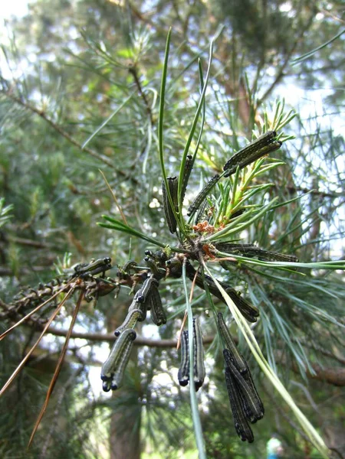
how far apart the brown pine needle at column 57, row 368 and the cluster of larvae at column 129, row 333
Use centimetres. 4.8 cm.
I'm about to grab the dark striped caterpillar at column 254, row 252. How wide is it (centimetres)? 0.3 cm.
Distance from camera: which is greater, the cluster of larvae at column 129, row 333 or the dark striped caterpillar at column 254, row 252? The dark striped caterpillar.
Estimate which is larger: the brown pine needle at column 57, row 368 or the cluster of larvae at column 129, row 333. The brown pine needle.
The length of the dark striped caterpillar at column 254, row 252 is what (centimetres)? 2.9 cm.
